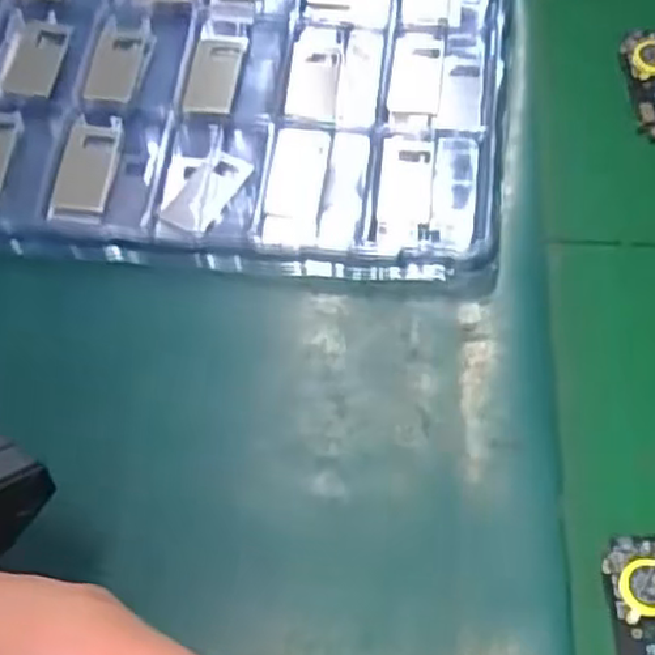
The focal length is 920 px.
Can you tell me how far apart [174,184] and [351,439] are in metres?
0.14

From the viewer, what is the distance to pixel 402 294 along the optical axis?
1.279 feet

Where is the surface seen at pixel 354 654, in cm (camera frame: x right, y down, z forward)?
(1.0, 11.5, 31.3)

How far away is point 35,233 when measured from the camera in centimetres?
39.9

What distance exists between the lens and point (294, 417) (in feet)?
1.18

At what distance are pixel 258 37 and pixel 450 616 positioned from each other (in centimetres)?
29.2

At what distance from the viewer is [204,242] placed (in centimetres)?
39.1

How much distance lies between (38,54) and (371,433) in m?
0.25

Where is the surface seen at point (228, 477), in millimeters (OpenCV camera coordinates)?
(-38, 58, 347)

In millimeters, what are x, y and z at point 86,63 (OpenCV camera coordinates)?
(-116, -125, 458)

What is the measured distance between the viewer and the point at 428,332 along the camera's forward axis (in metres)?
0.38

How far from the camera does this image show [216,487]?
1.134 feet

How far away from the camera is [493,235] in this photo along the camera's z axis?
14.92 inches

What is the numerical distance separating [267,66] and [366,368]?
0.17 meters

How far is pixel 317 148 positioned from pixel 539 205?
0.10m

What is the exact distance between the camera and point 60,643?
0.717 feet

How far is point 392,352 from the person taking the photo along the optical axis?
1.228 ft
